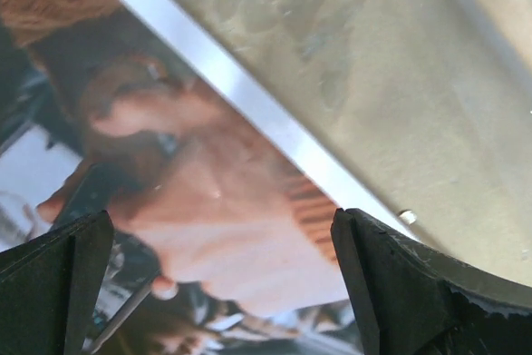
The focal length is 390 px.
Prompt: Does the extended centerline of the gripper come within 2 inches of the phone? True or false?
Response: false

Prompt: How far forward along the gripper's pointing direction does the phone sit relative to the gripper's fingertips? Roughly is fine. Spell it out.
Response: one inch

